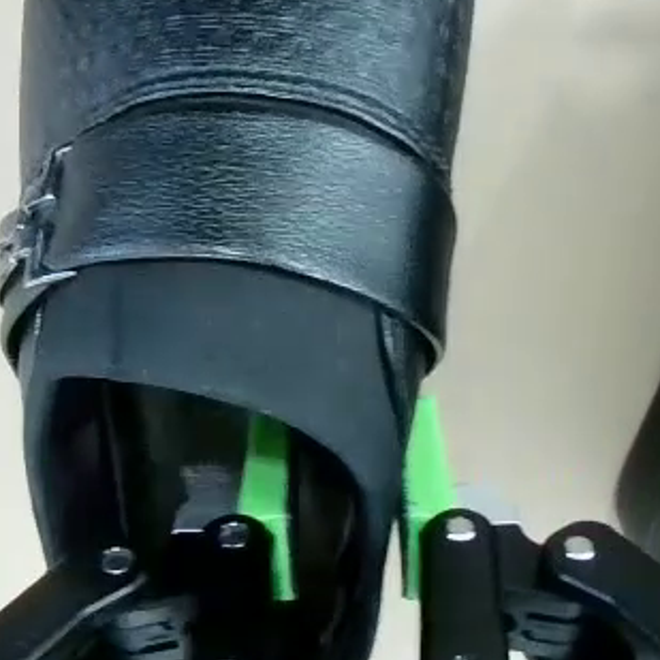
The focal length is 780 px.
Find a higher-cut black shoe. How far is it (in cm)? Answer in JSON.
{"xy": [227, 244], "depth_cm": 9.9}
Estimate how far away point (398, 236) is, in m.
0.108
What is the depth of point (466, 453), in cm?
21.4
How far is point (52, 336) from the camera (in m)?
0.102
